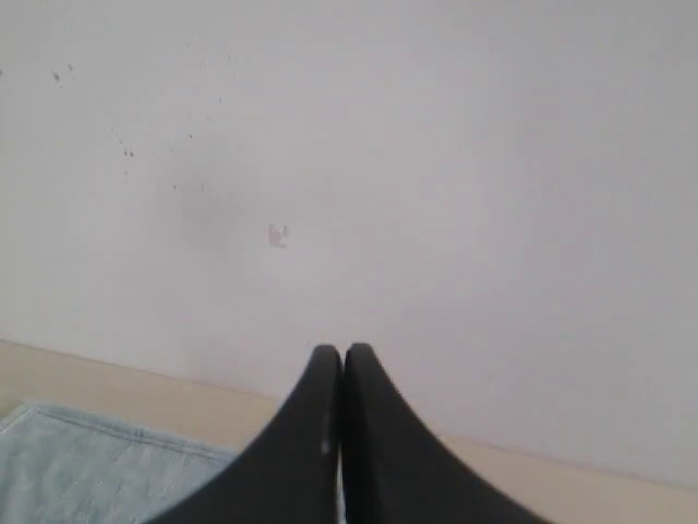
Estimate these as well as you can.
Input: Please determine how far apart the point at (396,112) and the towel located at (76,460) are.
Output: 0.513 m.
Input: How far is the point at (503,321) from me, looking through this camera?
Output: 0.566 m.
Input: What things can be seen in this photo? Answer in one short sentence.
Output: A black gripper, a pale blue-grey cloth, a tan surface and a whitish wall are in view.
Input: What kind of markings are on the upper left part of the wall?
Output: Small dark specks
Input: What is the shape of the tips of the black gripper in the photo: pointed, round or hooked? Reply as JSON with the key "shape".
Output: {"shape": "pointed"}
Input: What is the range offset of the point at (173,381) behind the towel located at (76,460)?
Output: 0.157 m.
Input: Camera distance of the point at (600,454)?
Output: 0.586 m.
